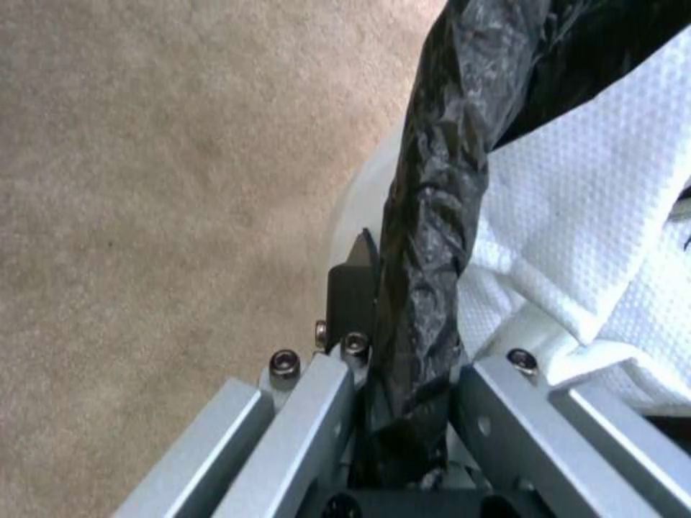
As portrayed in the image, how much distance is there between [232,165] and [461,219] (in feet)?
1.264

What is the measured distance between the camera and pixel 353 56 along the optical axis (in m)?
0.543

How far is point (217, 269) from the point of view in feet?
1.294

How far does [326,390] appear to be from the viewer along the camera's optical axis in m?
0.079

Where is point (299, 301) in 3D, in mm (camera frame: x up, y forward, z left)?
(-39, 435, 55)

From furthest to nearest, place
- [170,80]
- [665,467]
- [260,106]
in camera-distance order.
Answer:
[260,106]
[170,80]
[665,467]

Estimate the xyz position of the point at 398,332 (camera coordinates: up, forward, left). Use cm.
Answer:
(-1.2, 7.7, -1.2)

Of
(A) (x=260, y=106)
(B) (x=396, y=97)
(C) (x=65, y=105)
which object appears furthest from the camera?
(B) (x=396, y=97)

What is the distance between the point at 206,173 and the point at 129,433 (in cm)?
21.7

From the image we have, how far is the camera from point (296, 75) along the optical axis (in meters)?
0.482

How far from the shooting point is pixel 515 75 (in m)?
0.085

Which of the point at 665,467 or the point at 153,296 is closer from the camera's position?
the point at 665,467

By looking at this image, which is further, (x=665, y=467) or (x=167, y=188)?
(x=167, y=188)

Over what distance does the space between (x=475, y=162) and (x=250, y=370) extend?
361mm

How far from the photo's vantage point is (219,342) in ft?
1.263

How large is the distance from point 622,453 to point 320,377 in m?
0.062

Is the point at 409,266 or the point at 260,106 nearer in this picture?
the point at 409,266

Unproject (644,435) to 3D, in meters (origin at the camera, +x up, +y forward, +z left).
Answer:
(-0.026, 0.069, -0.059)

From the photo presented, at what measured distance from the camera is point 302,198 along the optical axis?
45.8cm

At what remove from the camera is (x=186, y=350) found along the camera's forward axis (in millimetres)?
369

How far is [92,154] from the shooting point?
0.353m

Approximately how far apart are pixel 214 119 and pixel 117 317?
196 millimetres

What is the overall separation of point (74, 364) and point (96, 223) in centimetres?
10.3
